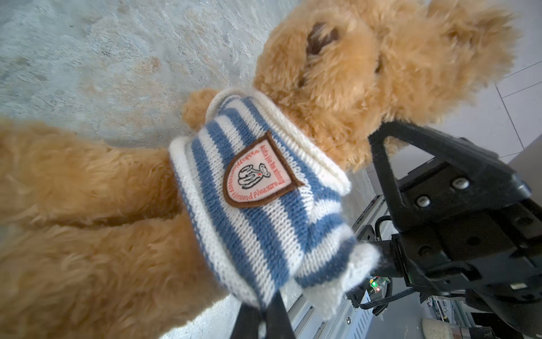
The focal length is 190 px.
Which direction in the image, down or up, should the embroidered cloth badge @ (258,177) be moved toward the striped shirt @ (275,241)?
down
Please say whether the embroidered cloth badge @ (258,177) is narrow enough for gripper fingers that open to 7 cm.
yes
